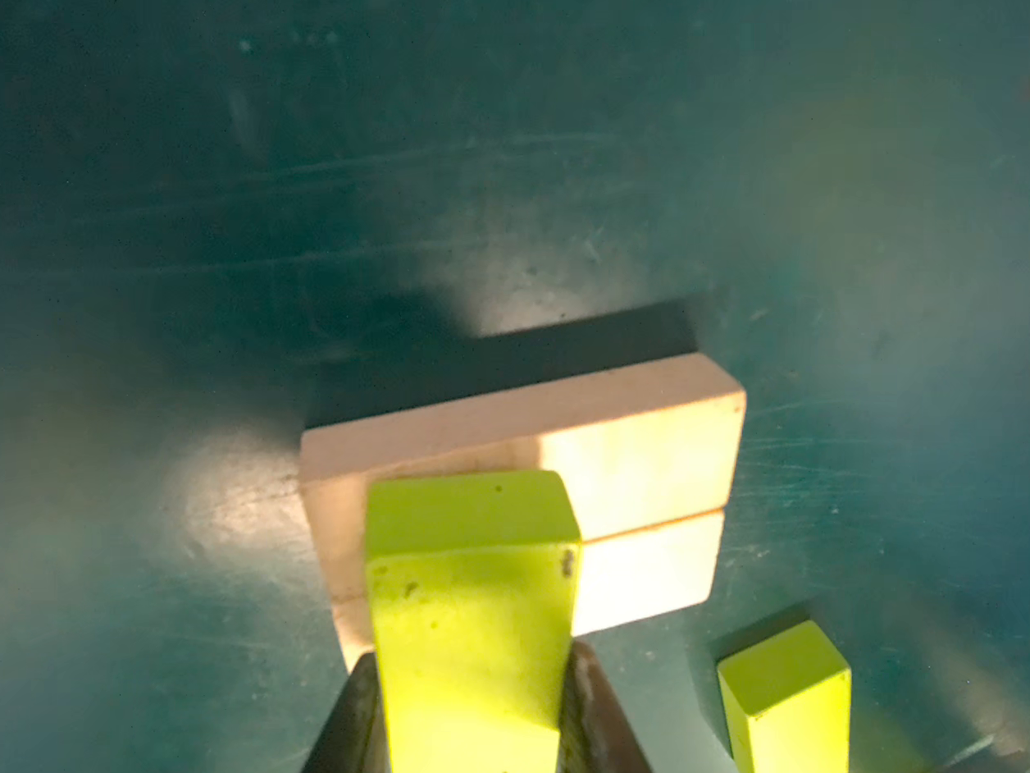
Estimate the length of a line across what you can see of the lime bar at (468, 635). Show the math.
Physical size ≈ 2.9 cm
Opposite edges: (374, 642), (571, 629)
Apparent size = √((571 − 374)² + (642 − 629)²) = 197 px
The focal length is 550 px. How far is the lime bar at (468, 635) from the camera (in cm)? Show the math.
Depth = focal length × physical size / apparent size = 550 × 2.9 / 197 = 8.1 cm
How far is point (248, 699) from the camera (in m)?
0.124
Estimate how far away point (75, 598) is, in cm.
10.2
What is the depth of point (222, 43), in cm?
7.0
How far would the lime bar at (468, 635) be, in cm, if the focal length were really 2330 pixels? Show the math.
Depth = focal length × physical size / apparent size = 2330 × 2.9 / 197 = 34.3 cm
